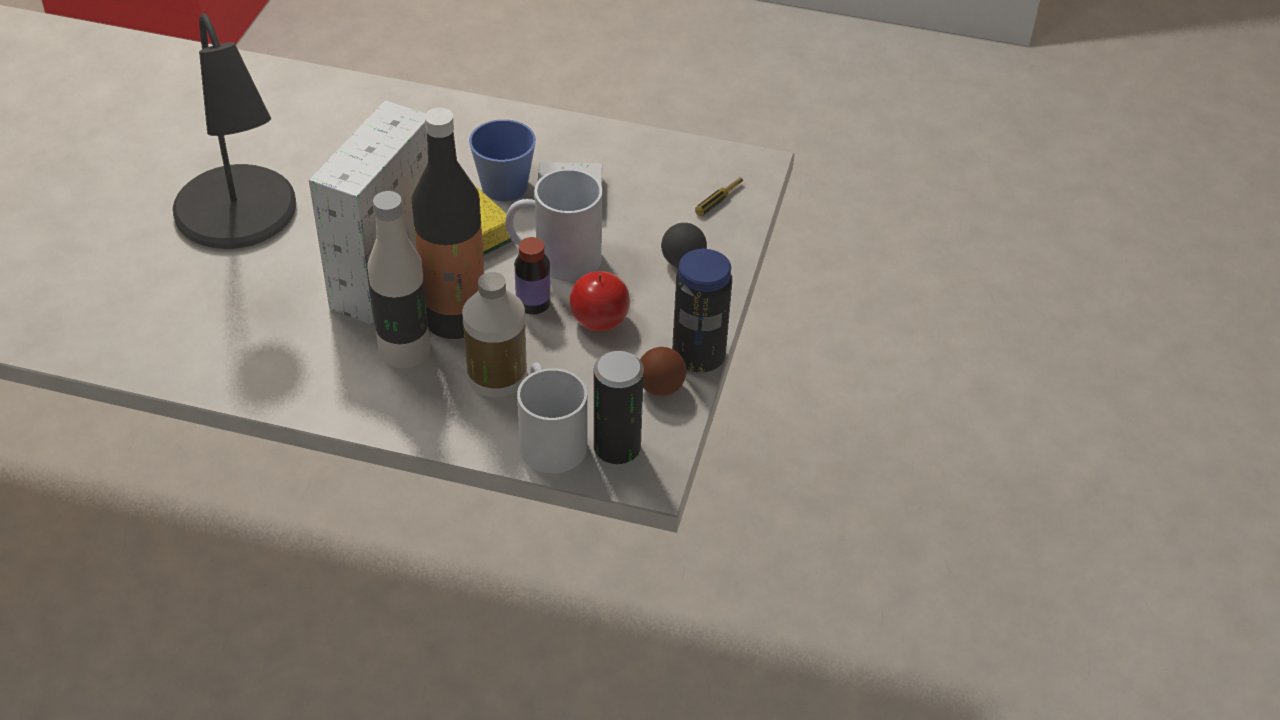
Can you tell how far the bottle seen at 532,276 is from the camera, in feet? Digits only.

6.3

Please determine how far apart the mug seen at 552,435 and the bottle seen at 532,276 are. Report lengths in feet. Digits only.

0.8

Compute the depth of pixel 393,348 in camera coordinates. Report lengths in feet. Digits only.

6.1

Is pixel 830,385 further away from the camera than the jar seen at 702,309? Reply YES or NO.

YES

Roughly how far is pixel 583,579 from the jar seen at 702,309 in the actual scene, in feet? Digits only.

3.0

